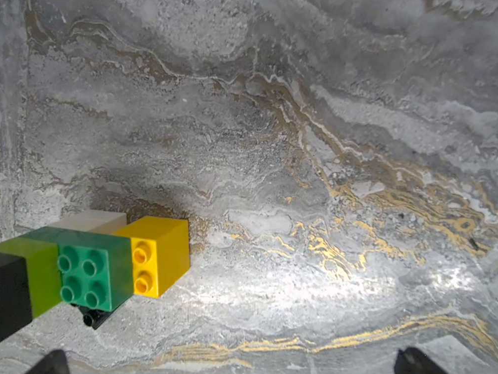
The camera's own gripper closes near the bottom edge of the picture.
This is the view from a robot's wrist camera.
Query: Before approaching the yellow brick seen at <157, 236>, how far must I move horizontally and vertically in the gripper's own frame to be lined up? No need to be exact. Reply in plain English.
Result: To line the gripper up with the yellow brick seen at <157, 236> in its own frame, it should move 47 mm to the left and 24 mm down.
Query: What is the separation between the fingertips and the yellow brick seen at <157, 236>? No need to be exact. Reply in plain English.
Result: The gap from the gripper tips to the yellow brick seen at <157, 236> is around 107 mm.
